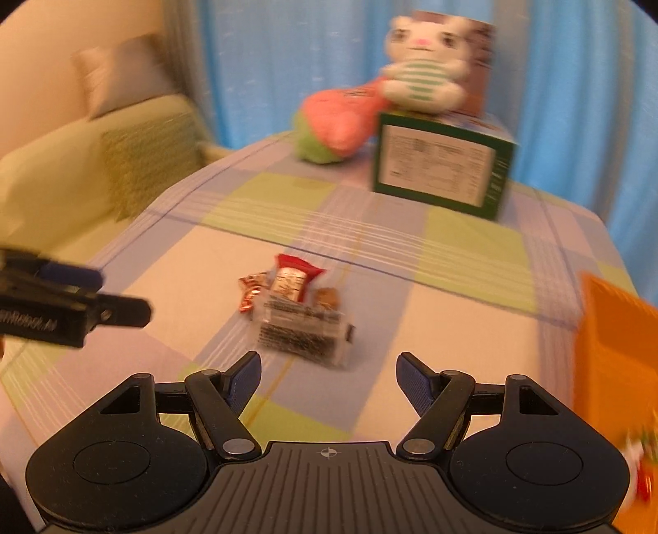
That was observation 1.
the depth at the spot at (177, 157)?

105.6cm

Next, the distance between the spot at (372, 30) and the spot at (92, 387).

95.1cm

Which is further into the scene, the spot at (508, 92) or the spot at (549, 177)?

the spot at (549, 177)

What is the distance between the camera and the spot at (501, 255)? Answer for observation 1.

35.4cm

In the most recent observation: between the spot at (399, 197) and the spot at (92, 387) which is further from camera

the spot at (399, 197)

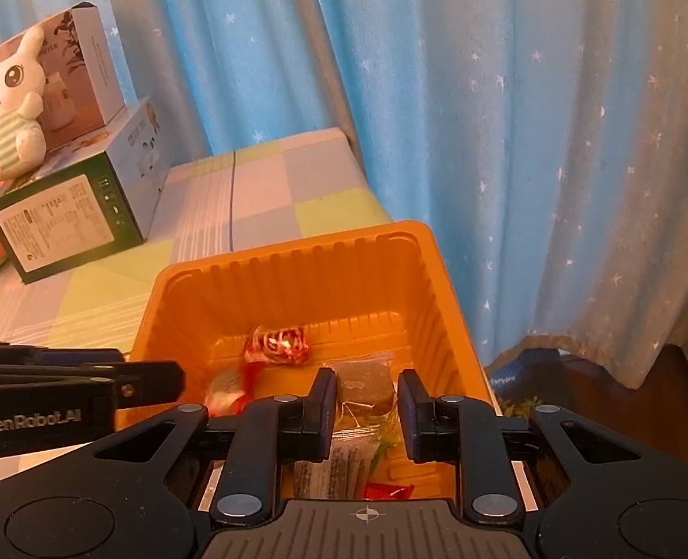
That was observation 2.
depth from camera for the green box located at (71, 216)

45.3cm

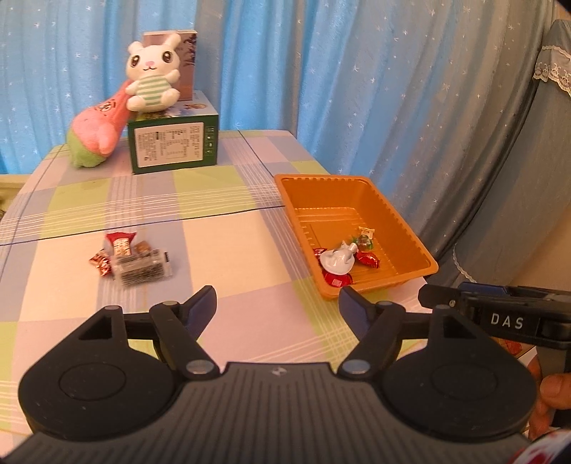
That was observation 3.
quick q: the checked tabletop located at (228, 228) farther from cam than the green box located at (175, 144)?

nope

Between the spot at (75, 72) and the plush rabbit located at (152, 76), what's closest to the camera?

the plush rabbit located at (152, 76)

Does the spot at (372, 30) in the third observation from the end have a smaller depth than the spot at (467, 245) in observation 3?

yep

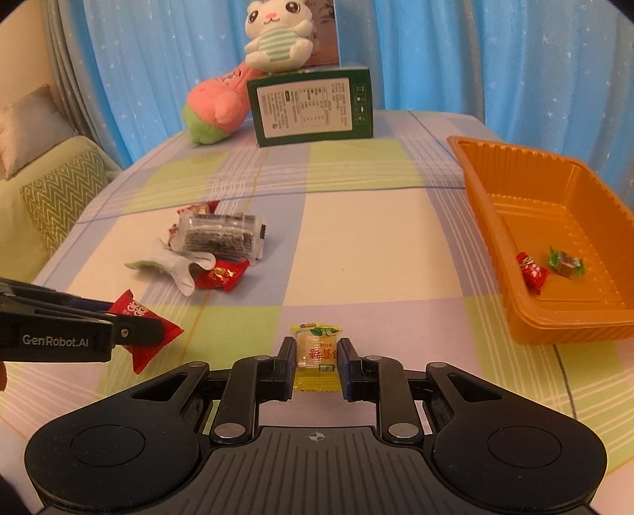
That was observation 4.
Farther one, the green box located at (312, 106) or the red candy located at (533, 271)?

the green box

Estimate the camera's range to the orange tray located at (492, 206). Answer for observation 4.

19.7cm

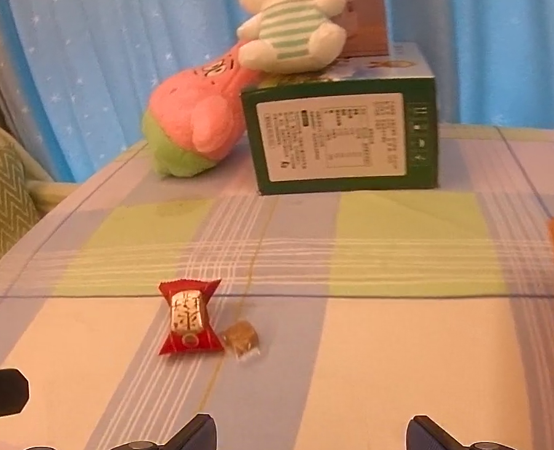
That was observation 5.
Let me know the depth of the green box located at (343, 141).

49.1cm

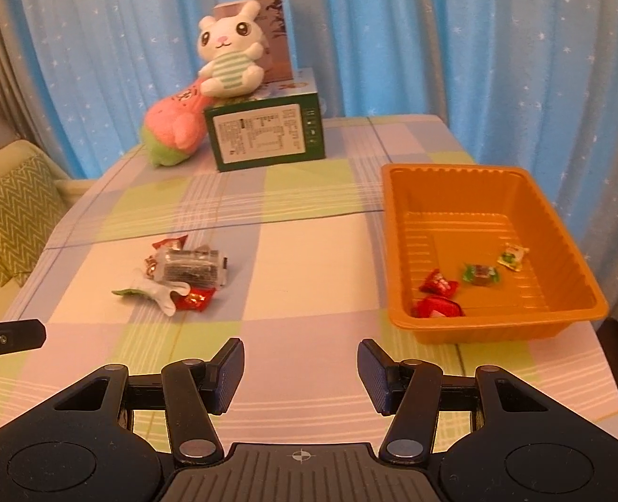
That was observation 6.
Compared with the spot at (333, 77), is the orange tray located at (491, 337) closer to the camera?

yep

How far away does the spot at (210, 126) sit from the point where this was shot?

59.6cm

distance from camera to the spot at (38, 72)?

102.5cm

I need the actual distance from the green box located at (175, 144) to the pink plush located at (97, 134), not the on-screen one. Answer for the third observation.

20.0cm

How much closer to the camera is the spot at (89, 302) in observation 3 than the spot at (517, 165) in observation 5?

22.5cm

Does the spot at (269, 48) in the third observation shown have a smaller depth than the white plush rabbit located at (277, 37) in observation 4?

nope

